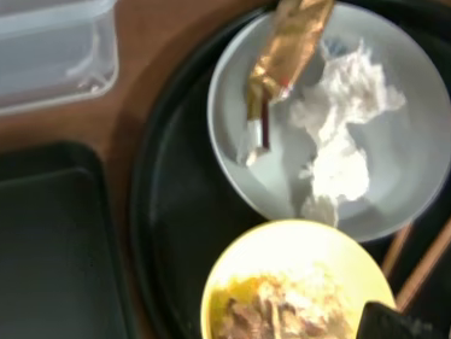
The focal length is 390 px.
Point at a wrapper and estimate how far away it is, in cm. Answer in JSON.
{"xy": [303, 15], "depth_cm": 29.0}
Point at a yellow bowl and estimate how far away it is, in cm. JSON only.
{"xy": [283, 245], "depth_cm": 25.8}
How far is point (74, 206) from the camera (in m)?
0.29
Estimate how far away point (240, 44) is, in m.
0.30
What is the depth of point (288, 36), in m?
0.29
